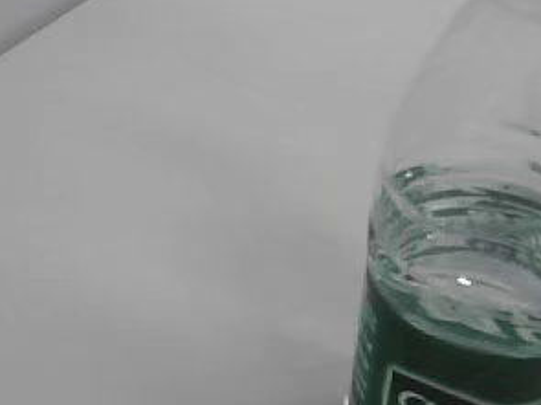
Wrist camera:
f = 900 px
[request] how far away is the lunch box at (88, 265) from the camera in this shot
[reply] not in frame
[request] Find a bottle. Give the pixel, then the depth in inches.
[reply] (499, 279), 7.8 inches
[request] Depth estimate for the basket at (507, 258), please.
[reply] no basket visible
